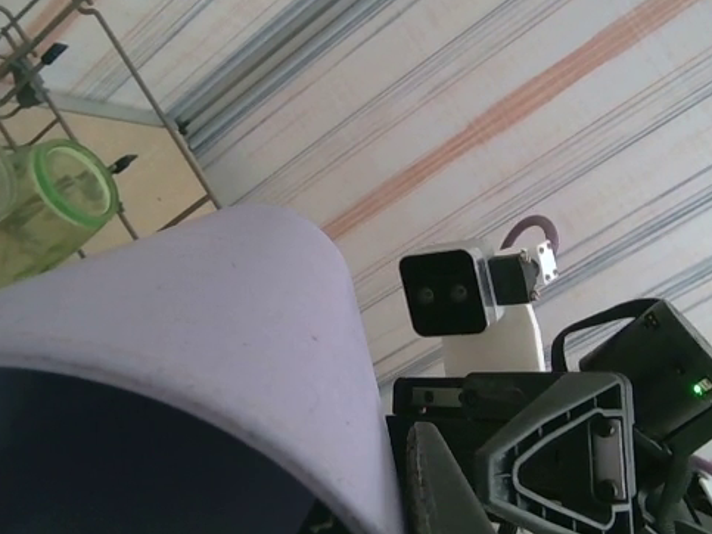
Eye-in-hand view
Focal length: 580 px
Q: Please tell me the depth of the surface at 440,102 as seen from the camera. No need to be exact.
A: 0.76 m
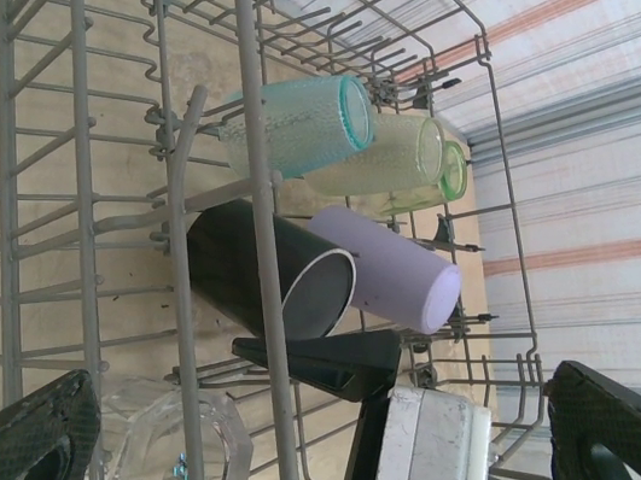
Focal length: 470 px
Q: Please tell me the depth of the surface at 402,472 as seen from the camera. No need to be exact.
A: 0.13 m
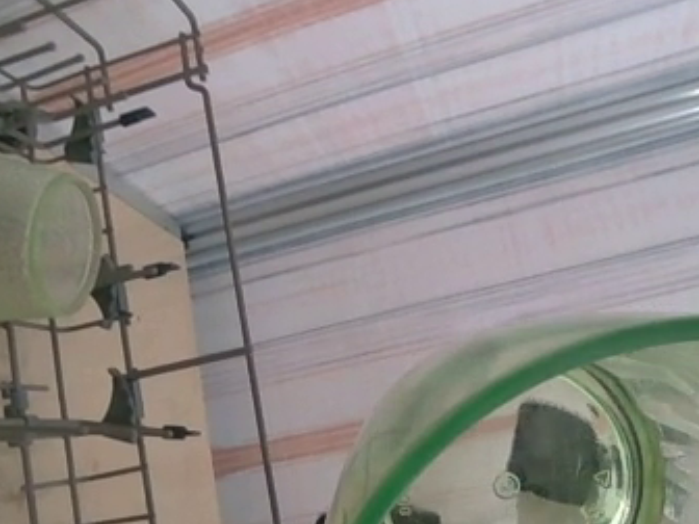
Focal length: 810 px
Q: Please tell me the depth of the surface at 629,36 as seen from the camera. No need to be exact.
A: 0.73 m
